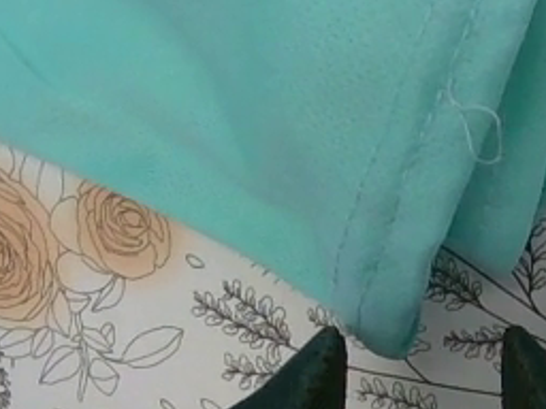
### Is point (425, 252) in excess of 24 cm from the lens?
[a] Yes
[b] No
b

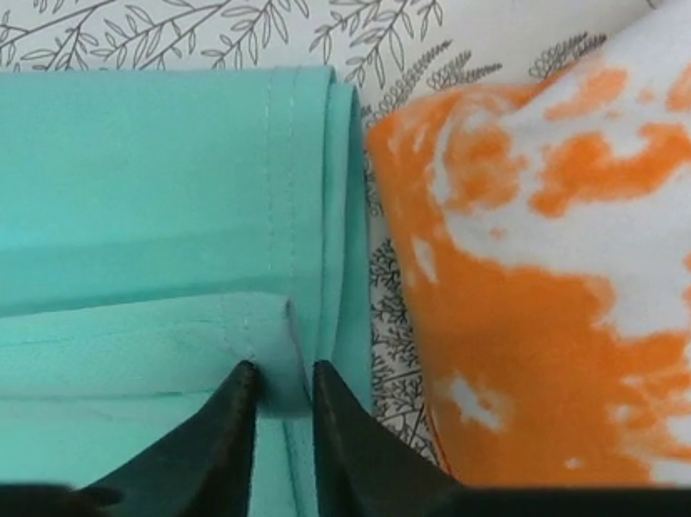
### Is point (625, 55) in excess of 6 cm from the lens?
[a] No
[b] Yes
b

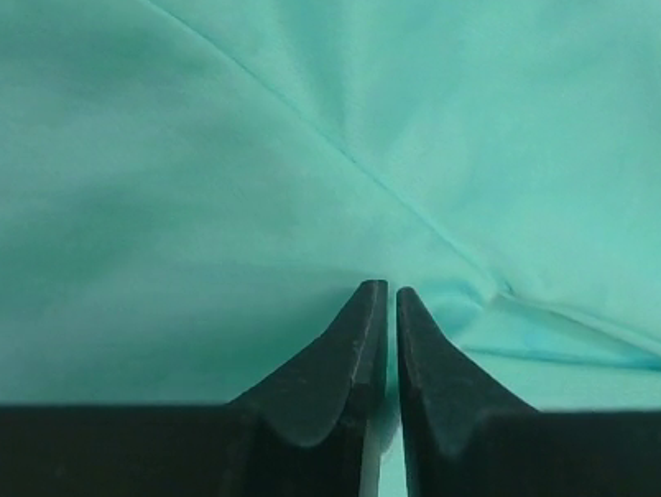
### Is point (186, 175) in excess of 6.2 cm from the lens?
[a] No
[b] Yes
b

